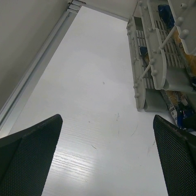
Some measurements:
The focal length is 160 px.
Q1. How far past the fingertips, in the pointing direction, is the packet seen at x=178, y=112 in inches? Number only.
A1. 5.7

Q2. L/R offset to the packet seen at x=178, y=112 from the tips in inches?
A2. right by 6.5

